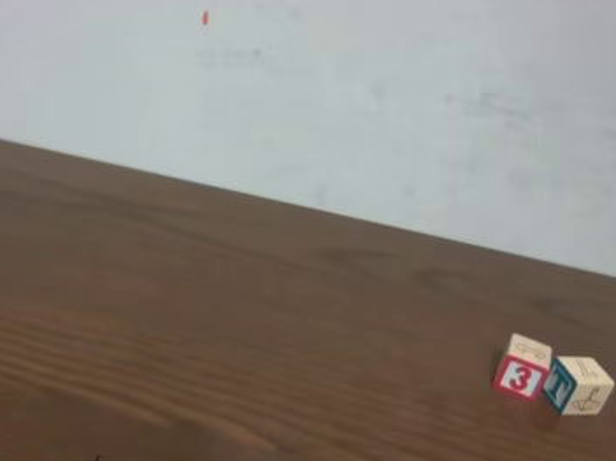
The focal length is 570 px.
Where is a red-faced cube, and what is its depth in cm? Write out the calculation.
Location: (527, 358)
Opposite edges: (515, 393), (533, 341)
Span in pixels = sqrt((533 - 515)^2 + (393 - 341)^2) = 55 px
True span ≈ 3.8 cm
Depth = focal length * true span / span in pixels = 570 * 3.8 / 55 = 39.4 cm
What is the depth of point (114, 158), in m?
0.624
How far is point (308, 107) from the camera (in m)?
0.566
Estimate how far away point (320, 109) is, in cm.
56.5
